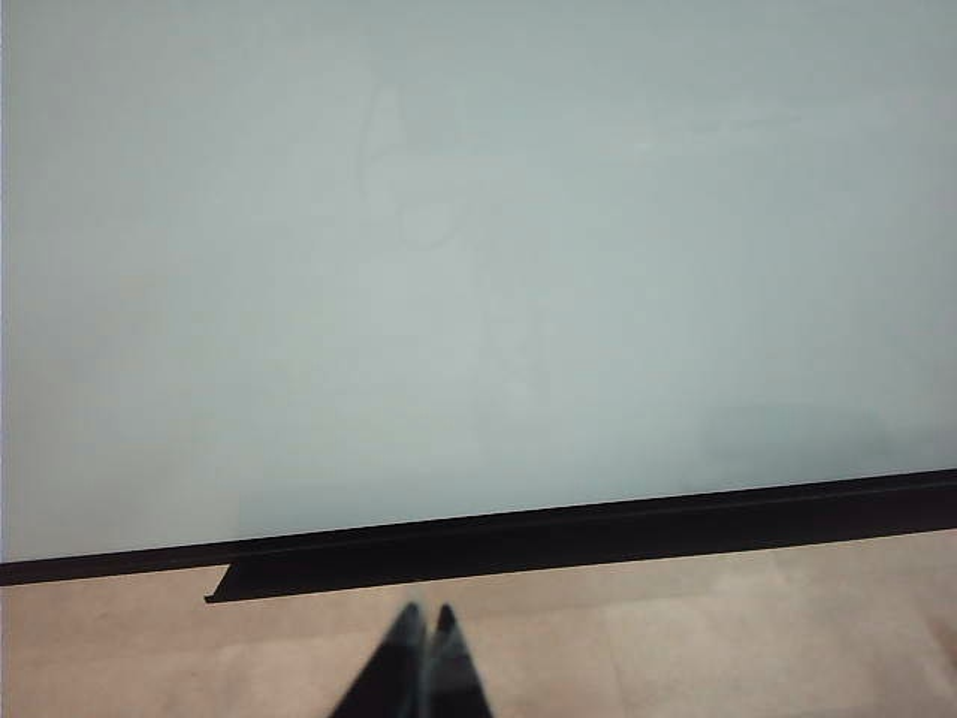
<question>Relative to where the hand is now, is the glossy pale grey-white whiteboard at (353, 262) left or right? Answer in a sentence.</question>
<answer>To reach the glossy pale grey-white whiteboard at (353, 262), the hand has to go left.</answer>
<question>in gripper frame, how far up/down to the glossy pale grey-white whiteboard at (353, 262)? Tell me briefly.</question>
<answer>You'd move 44mm down.</answer>
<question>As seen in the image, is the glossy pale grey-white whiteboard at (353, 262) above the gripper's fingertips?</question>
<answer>Yes.</answer>
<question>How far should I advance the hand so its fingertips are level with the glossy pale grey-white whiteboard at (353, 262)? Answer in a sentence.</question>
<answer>The approach-axis offset between the TCP and the glossy pale grey-white whiteboard at (353, 262) is 260mm.</answer>
